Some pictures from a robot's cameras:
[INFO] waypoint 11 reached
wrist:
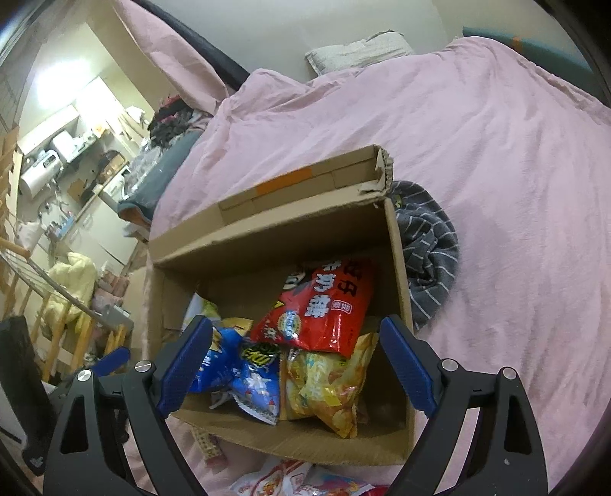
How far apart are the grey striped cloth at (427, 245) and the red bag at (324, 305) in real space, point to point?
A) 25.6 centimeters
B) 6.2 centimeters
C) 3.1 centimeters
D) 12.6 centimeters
D) 12.6 centimeters
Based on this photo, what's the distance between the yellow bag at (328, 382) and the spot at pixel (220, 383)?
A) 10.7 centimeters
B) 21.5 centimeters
A) 10.7 centimeters
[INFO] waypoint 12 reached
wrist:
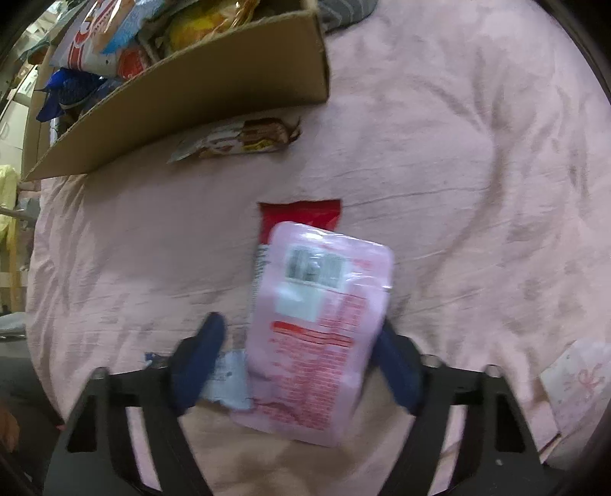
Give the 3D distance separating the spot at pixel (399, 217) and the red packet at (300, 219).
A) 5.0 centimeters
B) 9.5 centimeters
A) 5.0 centimeters
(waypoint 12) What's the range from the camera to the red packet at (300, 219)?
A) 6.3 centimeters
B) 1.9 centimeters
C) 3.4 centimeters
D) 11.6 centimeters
D) 11.6 centimeters
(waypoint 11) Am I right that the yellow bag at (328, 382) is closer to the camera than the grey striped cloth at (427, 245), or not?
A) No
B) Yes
B) Yes
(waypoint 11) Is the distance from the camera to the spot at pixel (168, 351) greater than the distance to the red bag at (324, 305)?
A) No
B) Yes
A) No
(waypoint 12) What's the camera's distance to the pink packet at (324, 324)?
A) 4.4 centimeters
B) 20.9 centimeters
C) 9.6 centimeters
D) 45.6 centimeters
C) 9.6 centimeters
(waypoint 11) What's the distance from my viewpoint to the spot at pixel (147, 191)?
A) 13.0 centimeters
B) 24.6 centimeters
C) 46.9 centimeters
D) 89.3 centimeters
C) 46.9 centimeters
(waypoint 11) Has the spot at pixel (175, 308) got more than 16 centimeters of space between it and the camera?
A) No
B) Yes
B) Yes
